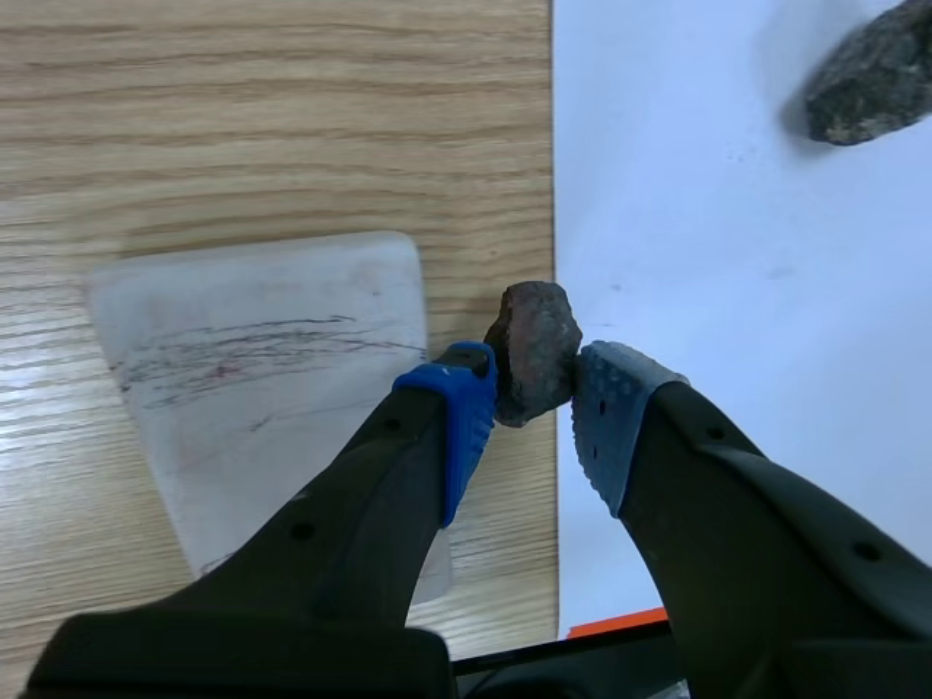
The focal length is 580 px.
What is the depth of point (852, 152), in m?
0.126
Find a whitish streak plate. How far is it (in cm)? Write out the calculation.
Location: (264, 395)
Edges: (137, 426), (424, 310)
Size in pixels = √((424 − 137)² + (426 − 310)²) = 310 px
True size ≈ 6.5 cm
Distance = focal length × true size ÷ size in pixels = 580 × 6.5 ÷ 310 = 12.2 cm
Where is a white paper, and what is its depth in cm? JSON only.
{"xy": [728, 262], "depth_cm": 13.4}
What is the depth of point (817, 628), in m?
0.073
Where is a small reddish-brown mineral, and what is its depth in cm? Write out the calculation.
Location: (535, 348)
Edges: (497, 358), (579, 346)
Size in pixels = √((579 − 497)² + (358 − 346)²) = 83 px
True size ≈ 2.1 cm
Distance = focal length × true size ÷ size in pixels = 580 × 2.1 ÷ 83 = 14.7 cm
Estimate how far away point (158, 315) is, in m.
0.111
